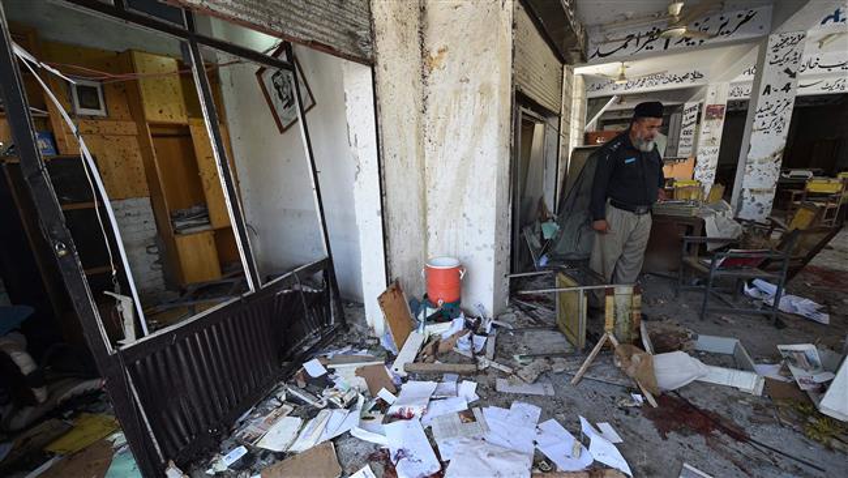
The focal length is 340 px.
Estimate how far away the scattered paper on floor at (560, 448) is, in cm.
170.7
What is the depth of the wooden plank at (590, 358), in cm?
218.6
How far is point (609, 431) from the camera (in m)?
1.80
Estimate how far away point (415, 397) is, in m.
2.07
